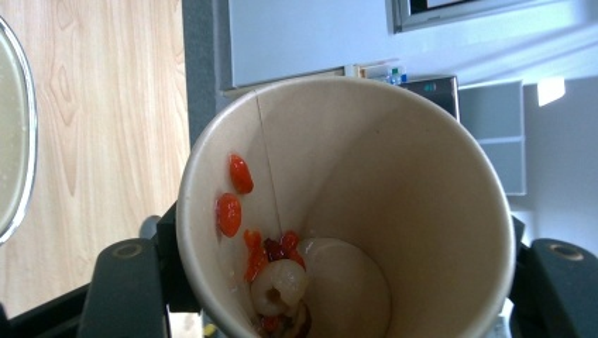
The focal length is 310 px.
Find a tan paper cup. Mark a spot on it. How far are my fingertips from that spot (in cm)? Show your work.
Where the fingertips would meet: pixel (322, 186), depth ≈ 11.2 cm
Tan paper cup: pixel (374, 176), depth ≈ 12.0 cm
Ahead = object depth − fingertip depth = 12.0 − 11.2 = 0.8 cm
Right of the fingertips ≈ 2.1 cm
Down from the fingertips ≈ -0.3 cm
Straight-line distance = √(ahead² + right² + down²) = √(0.8² + 2.1² + (-0.3)²) = 2.3 cm
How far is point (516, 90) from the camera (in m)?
1.82
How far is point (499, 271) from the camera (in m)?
0.06
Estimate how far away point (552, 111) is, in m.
1.84
